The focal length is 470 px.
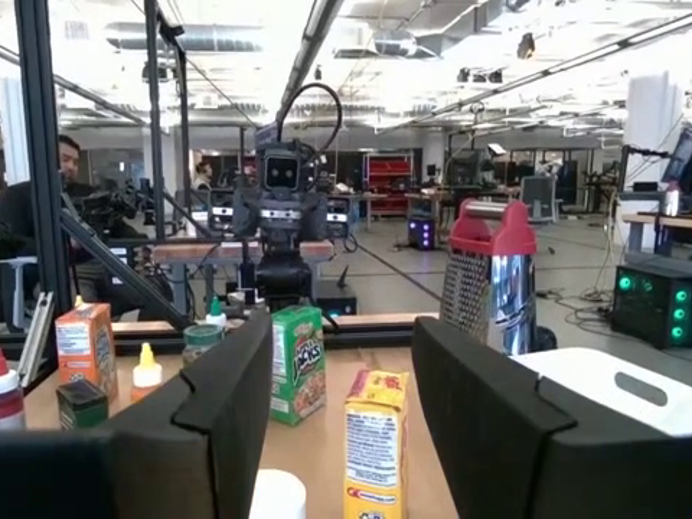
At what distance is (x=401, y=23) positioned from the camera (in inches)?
190.78

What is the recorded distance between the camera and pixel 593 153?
5511mm

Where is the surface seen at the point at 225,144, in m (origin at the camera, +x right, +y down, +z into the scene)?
(-1.286, -1.221, 4.900)

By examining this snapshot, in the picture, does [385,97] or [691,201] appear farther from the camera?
[385,97]

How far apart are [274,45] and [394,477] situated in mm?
4758

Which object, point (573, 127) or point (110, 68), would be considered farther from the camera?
point (573, 127)

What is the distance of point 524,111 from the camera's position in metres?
5.334

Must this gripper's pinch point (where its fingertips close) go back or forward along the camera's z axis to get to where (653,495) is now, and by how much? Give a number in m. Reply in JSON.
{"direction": "back", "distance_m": 0.064}

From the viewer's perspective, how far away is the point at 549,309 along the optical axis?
4.039 m

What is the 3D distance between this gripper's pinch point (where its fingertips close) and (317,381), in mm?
475

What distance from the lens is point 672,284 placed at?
3.140 metres

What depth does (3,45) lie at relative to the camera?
400.2 cm

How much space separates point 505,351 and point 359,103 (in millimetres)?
4802

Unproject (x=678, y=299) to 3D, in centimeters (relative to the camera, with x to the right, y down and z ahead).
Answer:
(208.9, 25.0, 315.0)

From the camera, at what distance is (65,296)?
0.695 m

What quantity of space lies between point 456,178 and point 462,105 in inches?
32.36

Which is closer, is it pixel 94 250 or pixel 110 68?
pixel 94 250

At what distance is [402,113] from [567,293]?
247.5 centimetres

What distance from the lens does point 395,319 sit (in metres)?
0.898

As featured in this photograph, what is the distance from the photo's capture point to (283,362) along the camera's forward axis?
51.3 centimetres

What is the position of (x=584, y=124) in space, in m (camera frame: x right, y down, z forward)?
(2.652, -1.509, 5.482)

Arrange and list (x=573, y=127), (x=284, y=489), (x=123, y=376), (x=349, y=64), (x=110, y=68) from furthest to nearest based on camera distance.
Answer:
(x=573, y=127)
(x=349, y=64)
(x=110, y=68)
(x=123, y=376)
(x=284, y=489)

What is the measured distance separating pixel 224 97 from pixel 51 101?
4.445 meters

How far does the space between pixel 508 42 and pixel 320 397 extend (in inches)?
214.38

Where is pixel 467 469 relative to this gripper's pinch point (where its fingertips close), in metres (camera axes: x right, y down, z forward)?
(0.020, 0.018, -0.028)

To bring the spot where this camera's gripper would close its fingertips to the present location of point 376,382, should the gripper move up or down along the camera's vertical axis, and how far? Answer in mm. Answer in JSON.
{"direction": "down", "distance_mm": 74}

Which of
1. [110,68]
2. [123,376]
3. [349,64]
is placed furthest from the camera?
[349,64]
